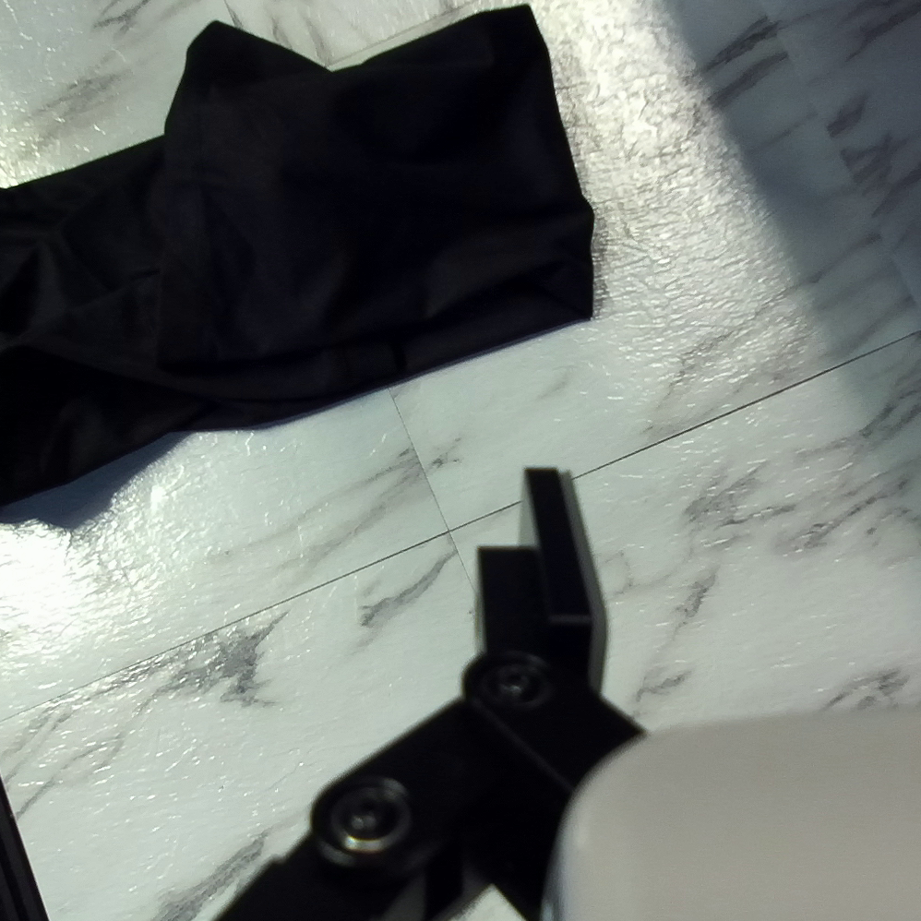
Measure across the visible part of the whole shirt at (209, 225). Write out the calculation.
True size ≈ 20.2 cm
Endpoints: (172, 102), (270, 423)
Apparent size = √((270 − 172)² + (423 − 102)²) = 336 px
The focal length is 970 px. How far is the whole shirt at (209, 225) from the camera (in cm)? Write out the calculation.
Distance from the camera = focal length × true size ÷ apparent size = 970 × 20.2 ÷ 336 = 58.3 cm
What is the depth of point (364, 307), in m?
0.576
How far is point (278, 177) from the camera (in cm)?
55.5
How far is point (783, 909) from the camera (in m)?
0.066
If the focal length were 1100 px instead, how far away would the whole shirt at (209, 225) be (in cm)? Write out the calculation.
Distance from the camera = focal length × true size ÷ apparent size = 1100 × 20.2 ÷ 336 = 66.1 cm
